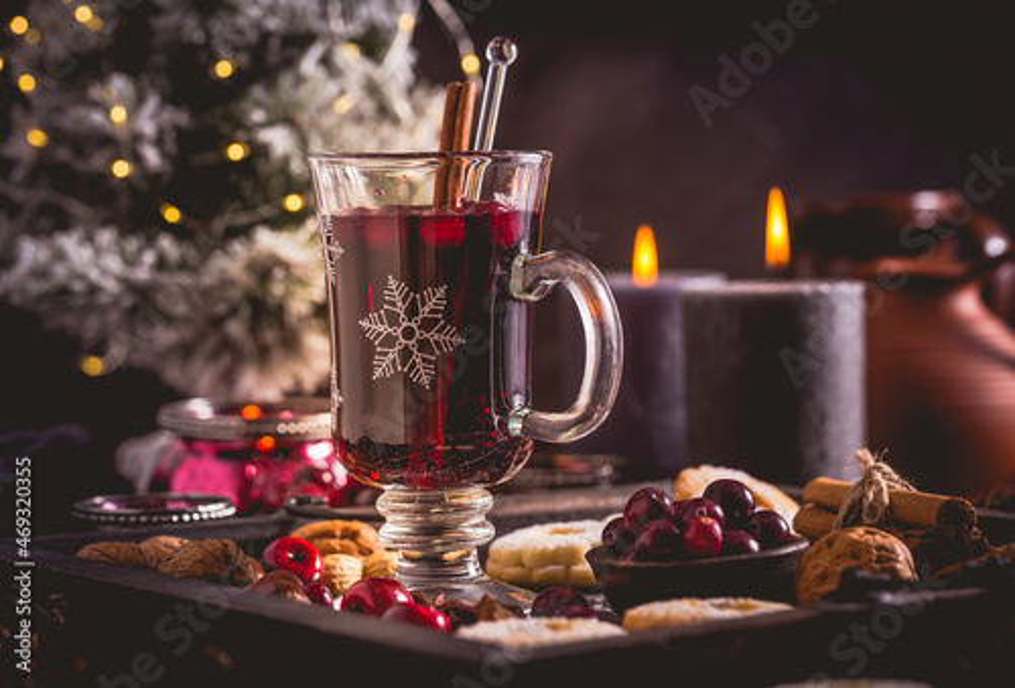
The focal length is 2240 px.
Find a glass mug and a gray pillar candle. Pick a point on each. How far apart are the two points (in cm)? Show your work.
Glass mug: pixel (447, 339), depth ≈ 74.5 cm
Gray pillar candle: pixel (646, 376), depth ≈ 105.7 cm
Gap in the image plane ≈ 8.7 cm
Depth gap = 105.7 − 74.5 = 31.2 cm
Total distance = √(gap in the image plane² + depth gap²) = √(8.7² + 31.2²) = 32.4 cm
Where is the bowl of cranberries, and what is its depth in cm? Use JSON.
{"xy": [695, 548], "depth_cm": 69.8}
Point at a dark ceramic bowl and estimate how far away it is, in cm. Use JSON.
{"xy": [699, 577], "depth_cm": 69.3}
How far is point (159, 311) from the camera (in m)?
1.170
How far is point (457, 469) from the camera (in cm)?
75.3
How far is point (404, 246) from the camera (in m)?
0.745
